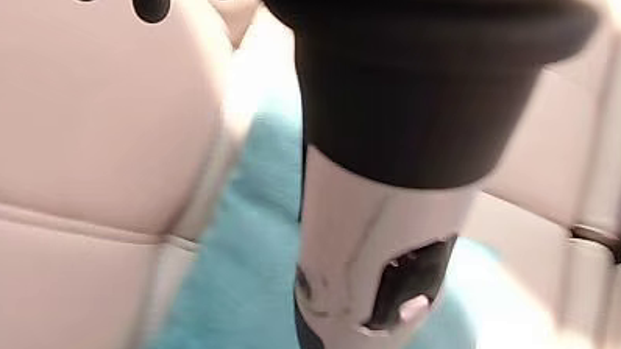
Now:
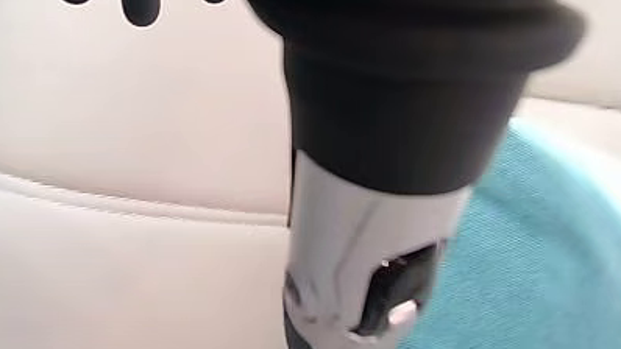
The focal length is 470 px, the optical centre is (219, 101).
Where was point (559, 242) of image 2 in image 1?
hidden
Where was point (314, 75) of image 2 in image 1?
on the gripper
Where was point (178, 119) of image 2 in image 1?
out of view
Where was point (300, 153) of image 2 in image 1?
on the gripper
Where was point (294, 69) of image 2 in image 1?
on the gripper
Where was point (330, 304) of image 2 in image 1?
on the gripper
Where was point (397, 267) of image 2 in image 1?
on the gripper
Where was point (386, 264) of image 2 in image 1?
on the gripper
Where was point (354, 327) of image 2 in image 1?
on the gripper
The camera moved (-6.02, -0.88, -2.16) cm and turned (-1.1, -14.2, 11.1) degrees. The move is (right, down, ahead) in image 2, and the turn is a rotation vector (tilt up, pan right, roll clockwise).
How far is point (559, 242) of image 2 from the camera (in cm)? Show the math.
Same point in image 1: hidden, so can't triangulate
Estimated depth ≈ 33.9 cm
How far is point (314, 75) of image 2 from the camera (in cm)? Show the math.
Same point in image 1: it moves with the camera, so can't triangulate
Estimated depth ≈ 6.6 cm
